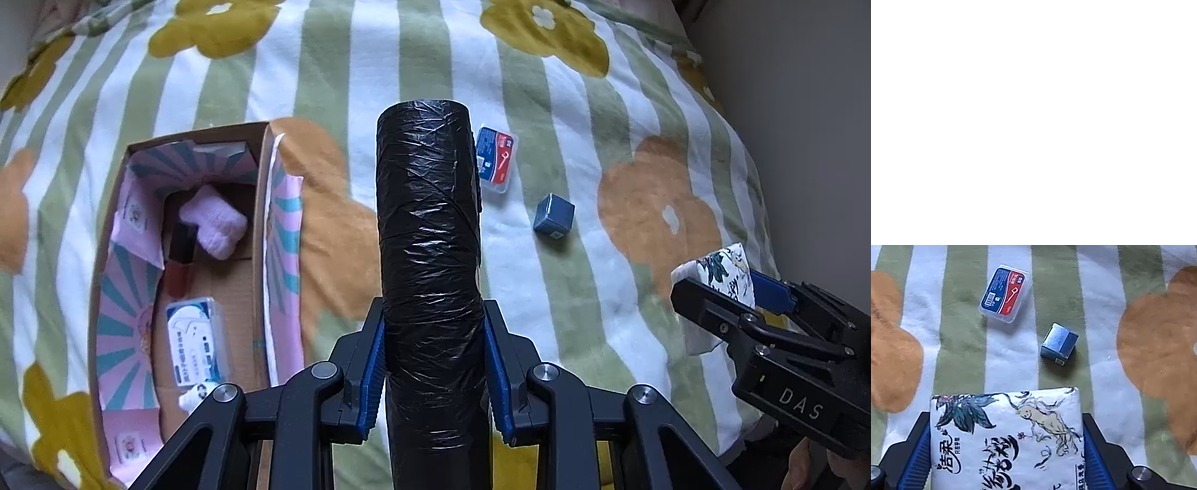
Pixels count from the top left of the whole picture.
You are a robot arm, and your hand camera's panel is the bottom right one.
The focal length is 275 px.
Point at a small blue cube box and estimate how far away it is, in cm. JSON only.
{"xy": [1059, 344], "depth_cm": 34.4}
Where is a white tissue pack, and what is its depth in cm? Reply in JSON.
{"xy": [1005, 446], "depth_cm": 10.0}
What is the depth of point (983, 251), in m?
0.425
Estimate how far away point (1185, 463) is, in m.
0.276
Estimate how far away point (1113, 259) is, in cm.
38.5
